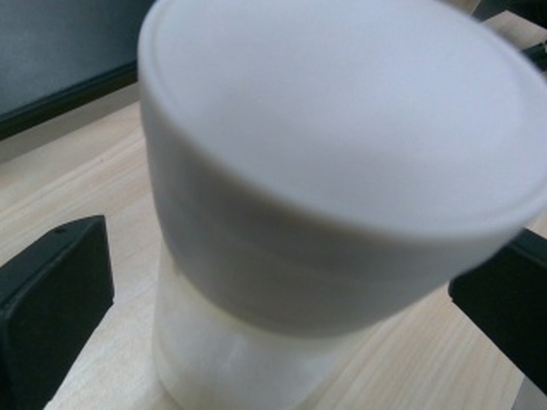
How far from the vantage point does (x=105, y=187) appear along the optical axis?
0.597ft

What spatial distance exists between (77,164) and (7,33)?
0.384 ft

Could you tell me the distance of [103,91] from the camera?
0.712 feet

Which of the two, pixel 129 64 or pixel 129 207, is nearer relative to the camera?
pixel 129 207

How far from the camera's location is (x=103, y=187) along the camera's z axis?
7.15 inches

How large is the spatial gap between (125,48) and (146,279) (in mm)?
167

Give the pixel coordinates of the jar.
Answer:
[325,197]

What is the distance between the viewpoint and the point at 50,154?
0.184m

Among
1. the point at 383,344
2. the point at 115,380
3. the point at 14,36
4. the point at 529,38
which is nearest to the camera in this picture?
the point at 115,380

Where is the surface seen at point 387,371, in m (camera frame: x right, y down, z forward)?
(0.049, 0.073, 0.165)

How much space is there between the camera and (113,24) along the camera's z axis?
0.837ft

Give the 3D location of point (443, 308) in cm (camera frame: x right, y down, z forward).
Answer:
(8.4, 5.1, 19.1)

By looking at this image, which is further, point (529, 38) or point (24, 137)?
point (529, 38)

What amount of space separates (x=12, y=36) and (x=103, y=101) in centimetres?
7.6

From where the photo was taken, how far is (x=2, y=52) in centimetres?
21.1

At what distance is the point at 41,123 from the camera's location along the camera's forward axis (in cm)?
19.5

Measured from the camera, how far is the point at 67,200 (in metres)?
0.171

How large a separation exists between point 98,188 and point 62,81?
0.080 m
